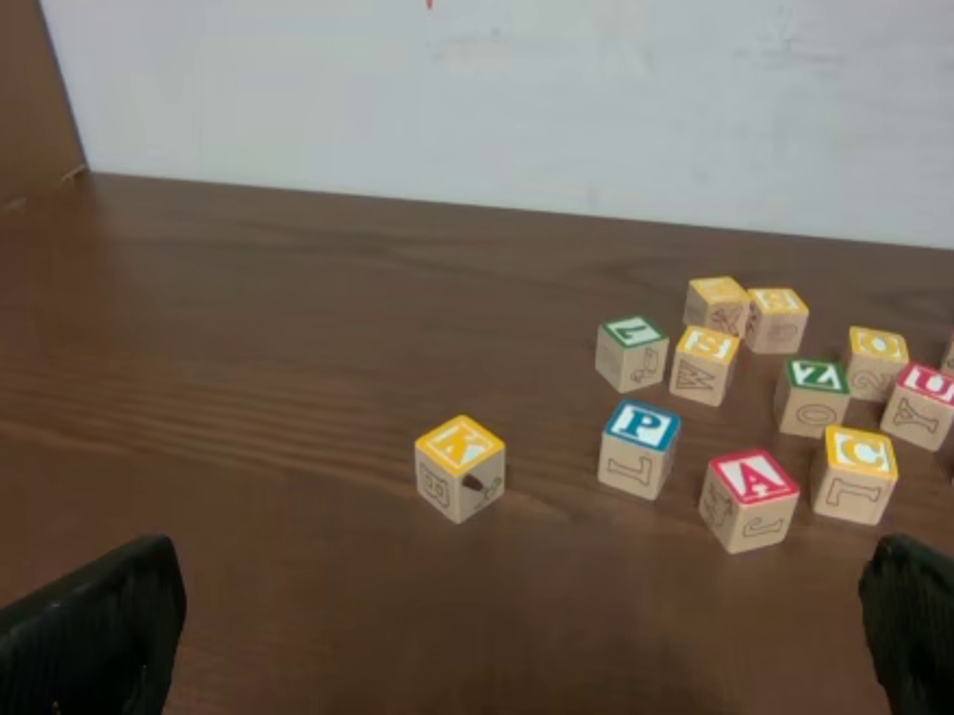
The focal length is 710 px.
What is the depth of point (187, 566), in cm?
29.2
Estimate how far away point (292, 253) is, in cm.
54.4
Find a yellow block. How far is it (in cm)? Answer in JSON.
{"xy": [857, 448], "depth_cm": 32.1}
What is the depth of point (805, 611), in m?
0.28
